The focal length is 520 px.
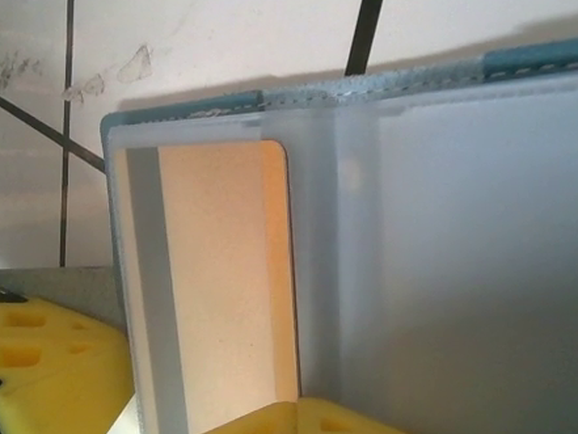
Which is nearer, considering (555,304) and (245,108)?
(555,304)

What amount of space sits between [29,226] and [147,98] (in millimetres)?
91

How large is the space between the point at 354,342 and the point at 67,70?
0.119m

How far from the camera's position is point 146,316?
0.123 metres

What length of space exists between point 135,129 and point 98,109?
33 millimetres

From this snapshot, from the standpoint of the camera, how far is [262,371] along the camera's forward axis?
97mm

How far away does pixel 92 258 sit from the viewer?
0.521 feet

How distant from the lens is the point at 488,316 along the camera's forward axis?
7.0 centimetres

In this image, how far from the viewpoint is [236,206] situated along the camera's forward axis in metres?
0.097

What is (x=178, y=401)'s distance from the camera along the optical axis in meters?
0.118

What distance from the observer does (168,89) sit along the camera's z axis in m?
0.121

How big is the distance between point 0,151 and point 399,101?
0.570 ft

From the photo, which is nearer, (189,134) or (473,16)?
(473,16)

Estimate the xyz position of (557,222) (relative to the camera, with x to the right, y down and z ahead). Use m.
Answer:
(0.033, 0.001, 0.063)

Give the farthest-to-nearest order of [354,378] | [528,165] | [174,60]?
1. [174,60]
2. [354,378]
3. [528,165]

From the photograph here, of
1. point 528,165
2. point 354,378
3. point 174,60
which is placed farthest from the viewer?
point 174,60

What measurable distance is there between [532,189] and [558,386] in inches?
1.01

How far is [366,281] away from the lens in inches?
3.23

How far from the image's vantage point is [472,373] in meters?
0.073

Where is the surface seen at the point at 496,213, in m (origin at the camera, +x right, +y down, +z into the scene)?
(0.027, 0.000, 0.068)

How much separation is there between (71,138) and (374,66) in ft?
0.352

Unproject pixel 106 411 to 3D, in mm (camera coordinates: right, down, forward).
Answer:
(-48, 51, 132)

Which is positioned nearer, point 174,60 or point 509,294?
point 509,294
